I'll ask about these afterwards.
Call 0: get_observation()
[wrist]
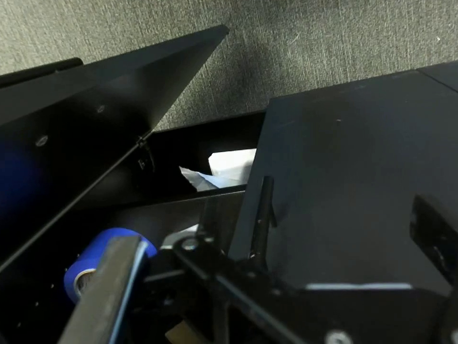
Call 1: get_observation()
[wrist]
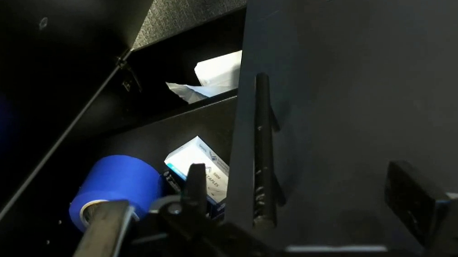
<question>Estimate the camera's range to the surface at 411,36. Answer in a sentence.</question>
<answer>I'd estimate 301mm.</answer>
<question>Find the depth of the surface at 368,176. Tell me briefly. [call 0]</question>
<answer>360mm.</answer>
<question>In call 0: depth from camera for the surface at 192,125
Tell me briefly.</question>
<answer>Looks like 862mm.</answer>
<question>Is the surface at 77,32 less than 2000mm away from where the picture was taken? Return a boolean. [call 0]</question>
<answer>True</answer>
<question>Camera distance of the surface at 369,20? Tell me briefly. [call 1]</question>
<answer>About 370mm from the camera.</answer>
